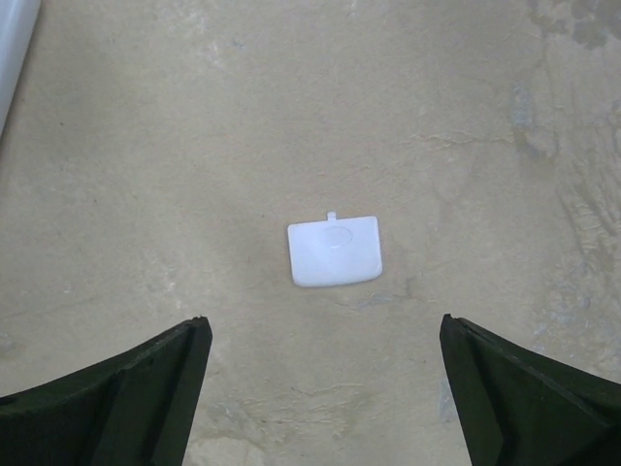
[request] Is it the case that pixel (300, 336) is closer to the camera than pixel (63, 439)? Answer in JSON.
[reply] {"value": false}
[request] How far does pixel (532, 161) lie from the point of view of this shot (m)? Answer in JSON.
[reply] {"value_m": 0.230}
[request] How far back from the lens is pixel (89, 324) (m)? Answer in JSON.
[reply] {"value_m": 0.229}
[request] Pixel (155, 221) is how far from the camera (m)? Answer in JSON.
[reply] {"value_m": 0.223}
